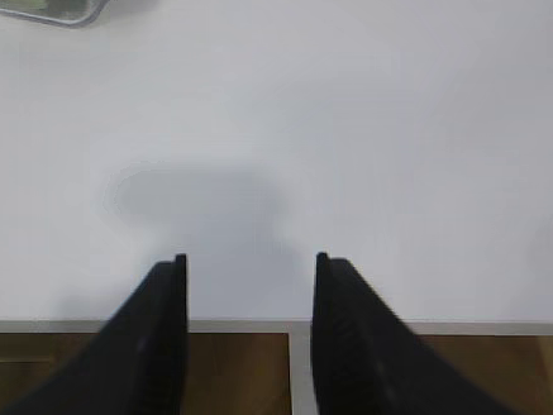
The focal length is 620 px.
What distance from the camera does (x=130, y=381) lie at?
7.8 centimetres

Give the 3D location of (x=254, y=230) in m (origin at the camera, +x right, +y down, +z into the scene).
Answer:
(-0.012, 0.013, 0.360)

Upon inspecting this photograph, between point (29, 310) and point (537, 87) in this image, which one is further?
point (537, 87)

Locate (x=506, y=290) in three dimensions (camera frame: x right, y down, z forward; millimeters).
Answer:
(127, 45, 353)

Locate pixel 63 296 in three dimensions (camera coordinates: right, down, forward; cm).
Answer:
(-11.2, 4.7, 32.8)

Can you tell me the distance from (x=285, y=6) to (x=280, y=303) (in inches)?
9.51

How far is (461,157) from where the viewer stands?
15.82 inches

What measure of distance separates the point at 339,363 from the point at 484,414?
0.030 meters

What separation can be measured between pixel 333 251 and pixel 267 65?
5.93 inches

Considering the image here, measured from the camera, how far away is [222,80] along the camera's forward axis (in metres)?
0.420

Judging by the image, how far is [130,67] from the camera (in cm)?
41.9

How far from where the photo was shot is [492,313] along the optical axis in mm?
345

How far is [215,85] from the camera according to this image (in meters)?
0.417

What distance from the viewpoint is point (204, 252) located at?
35.0cm

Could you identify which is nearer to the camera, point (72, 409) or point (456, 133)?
point (72, 409)

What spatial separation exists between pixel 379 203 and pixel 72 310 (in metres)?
0.185

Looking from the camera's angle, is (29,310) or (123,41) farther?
(123,41)

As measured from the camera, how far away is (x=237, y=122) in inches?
15.81

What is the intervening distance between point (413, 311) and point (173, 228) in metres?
0.140

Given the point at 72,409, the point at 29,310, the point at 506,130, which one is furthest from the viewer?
the point at 506,130

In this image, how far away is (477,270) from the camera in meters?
0.358

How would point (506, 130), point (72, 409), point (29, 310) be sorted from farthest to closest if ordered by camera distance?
1. point (506, 130)
2. point (29, 310)
3. point (72, 409)
